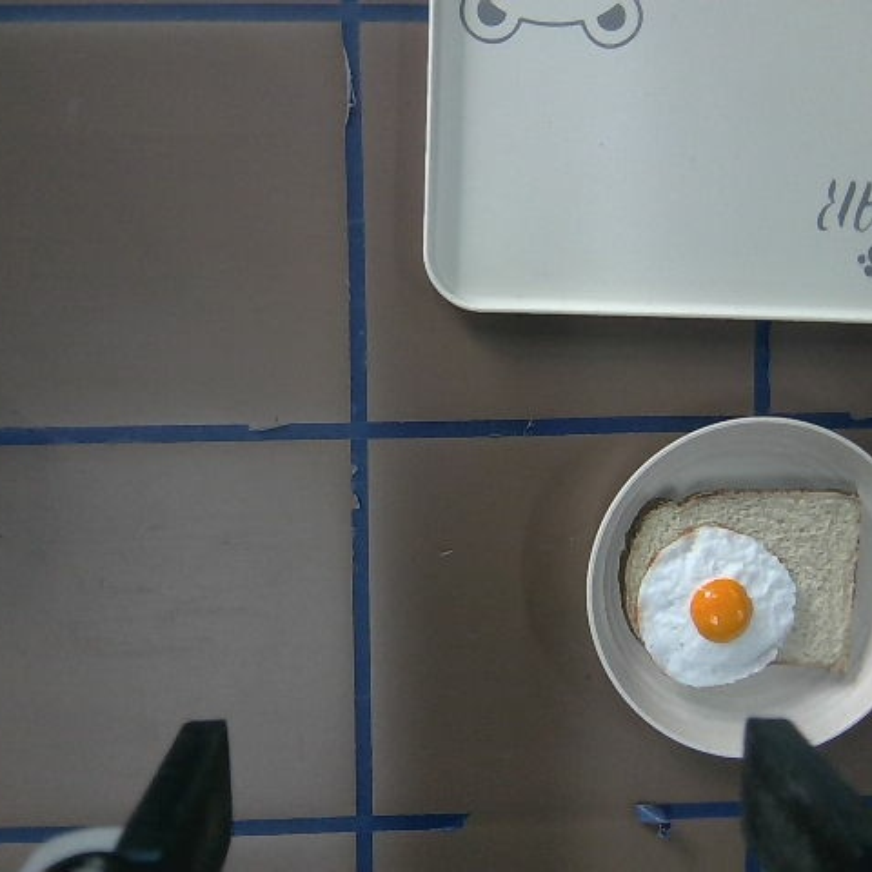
<question>Quick check: fingertips to the bread, along the approach axis, how far? (in m) No need to be exact.</question>
<answer>0.33 m</answer>
<question>Which side of the fingers is the bread on, and how far over? (in m) No need to be exact.</question>
<answer>right 0.22 m</answer>
